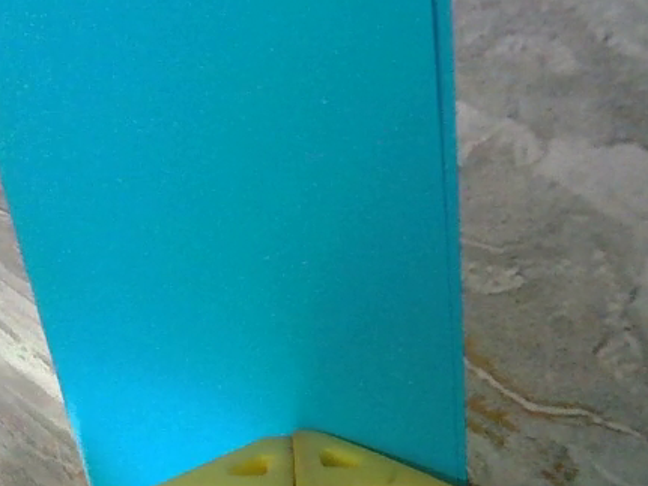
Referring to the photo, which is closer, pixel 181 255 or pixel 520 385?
pixel 520 385

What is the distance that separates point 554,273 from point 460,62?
0.078ft

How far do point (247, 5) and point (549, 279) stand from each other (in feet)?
0.161

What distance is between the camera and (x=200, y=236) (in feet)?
0.304

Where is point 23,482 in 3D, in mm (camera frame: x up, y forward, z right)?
(-75, 178, -94)

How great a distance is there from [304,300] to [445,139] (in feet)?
0.103

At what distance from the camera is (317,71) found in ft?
0.233

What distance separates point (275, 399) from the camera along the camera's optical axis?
0.307 feet

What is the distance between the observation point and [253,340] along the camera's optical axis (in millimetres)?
93

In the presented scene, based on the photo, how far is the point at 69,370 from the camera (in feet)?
0.436

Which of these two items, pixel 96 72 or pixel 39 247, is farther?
pixel 39 247

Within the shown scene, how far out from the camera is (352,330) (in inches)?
3.15

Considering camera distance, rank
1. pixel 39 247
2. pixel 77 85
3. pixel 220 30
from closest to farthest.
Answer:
pixel 220 30, pixel 77 85, pixel 39 247

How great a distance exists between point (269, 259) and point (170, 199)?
0.070 ft

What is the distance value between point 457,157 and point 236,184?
34 mm

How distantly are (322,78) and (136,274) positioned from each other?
5.5cm

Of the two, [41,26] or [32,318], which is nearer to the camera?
[41,26]

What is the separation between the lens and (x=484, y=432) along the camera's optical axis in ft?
0.239

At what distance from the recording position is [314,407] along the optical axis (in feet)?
0.292

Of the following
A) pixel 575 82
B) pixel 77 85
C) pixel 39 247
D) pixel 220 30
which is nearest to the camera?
pixel 575 82

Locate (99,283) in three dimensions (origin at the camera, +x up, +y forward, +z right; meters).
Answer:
(-0.008, 0.114, -0.045)

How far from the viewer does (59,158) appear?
0.358ft

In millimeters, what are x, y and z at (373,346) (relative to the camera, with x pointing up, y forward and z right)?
(-14, 79, 7)
